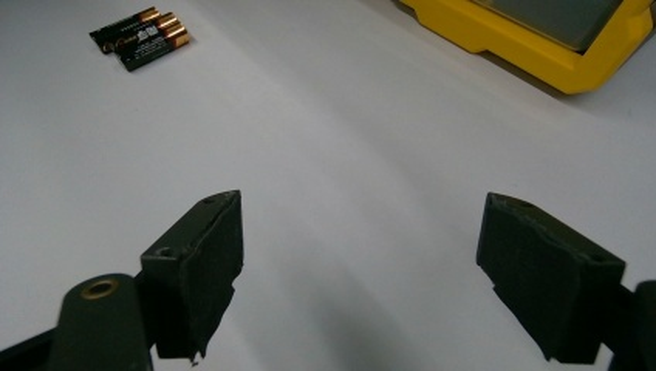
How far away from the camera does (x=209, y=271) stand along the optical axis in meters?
0.072

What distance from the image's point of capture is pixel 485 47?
226 mm

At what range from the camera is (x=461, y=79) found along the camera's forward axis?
22.2cm

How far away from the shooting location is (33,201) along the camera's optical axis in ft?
0.572

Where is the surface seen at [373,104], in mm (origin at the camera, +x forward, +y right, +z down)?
(210, 29, -51)

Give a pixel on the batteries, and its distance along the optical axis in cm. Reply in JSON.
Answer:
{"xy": [141, 37], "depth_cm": 23.1}

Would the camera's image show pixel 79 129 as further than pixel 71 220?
Yes

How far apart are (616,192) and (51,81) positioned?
1.146 ft

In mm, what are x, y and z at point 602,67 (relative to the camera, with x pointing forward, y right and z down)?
(182, 150, -64)

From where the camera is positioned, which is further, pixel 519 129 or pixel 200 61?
pixel 200 61

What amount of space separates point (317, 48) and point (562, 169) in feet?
0.567

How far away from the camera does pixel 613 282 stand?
6.4 cm

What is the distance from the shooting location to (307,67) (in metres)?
0.231

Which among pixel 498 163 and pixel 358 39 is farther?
pixel 358 39

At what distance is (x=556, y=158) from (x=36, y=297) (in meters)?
0.265

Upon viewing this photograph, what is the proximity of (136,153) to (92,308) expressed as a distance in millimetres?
157

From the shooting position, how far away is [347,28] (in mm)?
255

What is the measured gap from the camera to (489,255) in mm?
91
